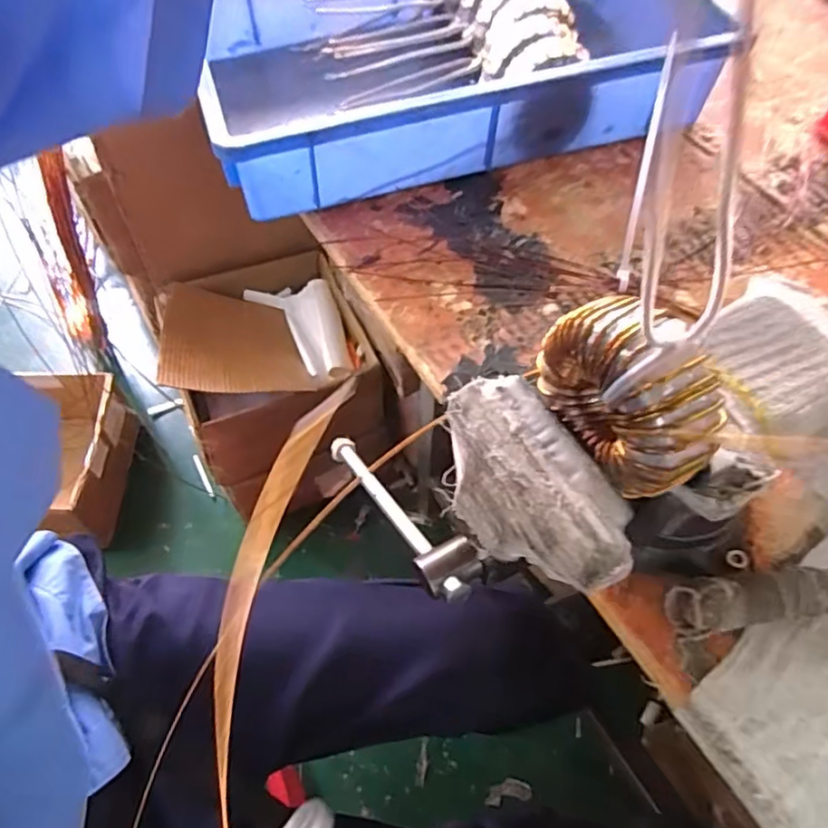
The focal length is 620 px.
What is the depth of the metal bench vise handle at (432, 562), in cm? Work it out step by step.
Opposite edges: (346, 437), (463, 594)
Actual size ≈ 11.1 cm
Size in pixels = √((463 − 346)² + (594 − 437)²) = 196 px
Depth = focal length × actual size / size in pixels = 620 × 11.1 / 196 = 35.1 cm
